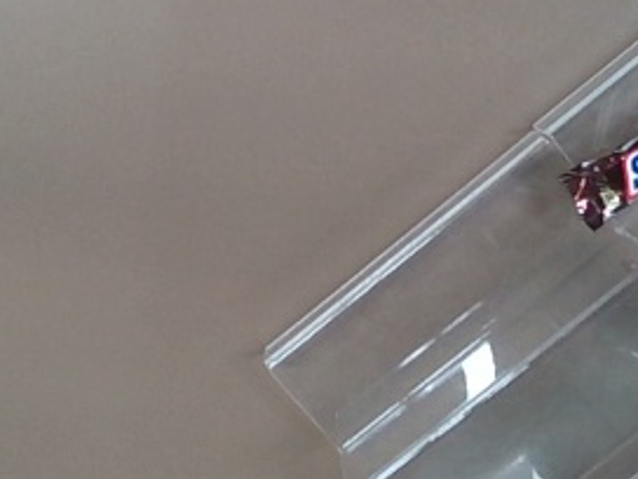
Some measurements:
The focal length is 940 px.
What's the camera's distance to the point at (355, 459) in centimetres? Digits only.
60.5
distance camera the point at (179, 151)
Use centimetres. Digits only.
59.5
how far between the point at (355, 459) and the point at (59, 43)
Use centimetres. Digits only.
32.4
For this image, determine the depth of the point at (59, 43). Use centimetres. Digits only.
58.1
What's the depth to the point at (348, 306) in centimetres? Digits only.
60.9
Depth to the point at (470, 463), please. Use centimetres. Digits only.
62.6
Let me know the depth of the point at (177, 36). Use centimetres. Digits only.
58.0
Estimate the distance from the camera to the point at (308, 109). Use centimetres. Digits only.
59.1
